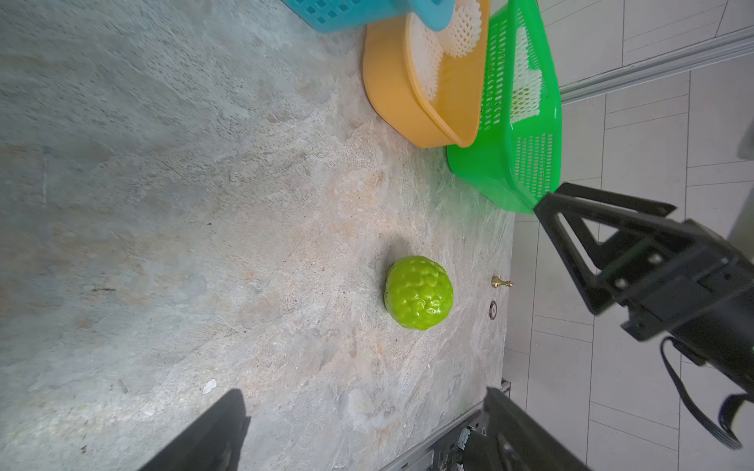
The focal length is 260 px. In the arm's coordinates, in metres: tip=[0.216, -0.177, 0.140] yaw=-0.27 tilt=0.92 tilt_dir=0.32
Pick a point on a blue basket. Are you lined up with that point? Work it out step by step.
Blue basket: at (328, 15)
Where the gripper would land if lowered vertically: (229, 325)
Offset right in the image ~ 0.058 m
Offset up in the image ~ 0.211 m
Image right, in the arm's axes = (cos(yaw), sin(yaw)) = (cos(-0.27), sin(-0.27)) = (0.964, -0.267)
Image up, in the arm's axes = (-sin(yaw), cos(yaw)) = (0.267, 0.964)
Move = offset right * image right + offset up * image up = 0.058 * (0.964, -0.267) + 0.211 * (0.267, 0.964) = (0.112, 0.188) m
Goal = tip + move = (0.216, -0.177) + (0.112, 0.188) = (0.328, 0.011) m
Distance to move = sqrt(0.112**2 + 0.188**2) = 0.219 m
Lined up (within 0.02 m)? 0.219 >= 0.02, so no
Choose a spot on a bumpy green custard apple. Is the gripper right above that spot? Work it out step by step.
Bumpy green custard apple: at (417, 287)
Where the gripper would land if lowered vertically: (229, 325)
Offset right in the image ~ 0.154 m
Offset up in the image ~ 0.012 m
Image right, in the arm's axes = (cos(yaw), sin(yaw)) = (cos(-0.27), sin(-0.27)) = (0.964, -0.267)
Image up, in the arm's axes = (-sin(yaw), cos(yaw)) = (0.267, 0.964)
Move = offset right * image right + offset up * image up = 0.154 * (0.964, -0.267) + 0.012 * (0.267, 0.964) = (0.152, -0.030) m
Goal = tip + move = (0.216, -0.177) + (0.152, -0.030) = (0.368, -0.207) m
Distance to move = sqrt(0.152**2 + (-0.030)**2) = 0.155 m
Lined up (within 0.02 m)? 0.155 >= 0.02, so no
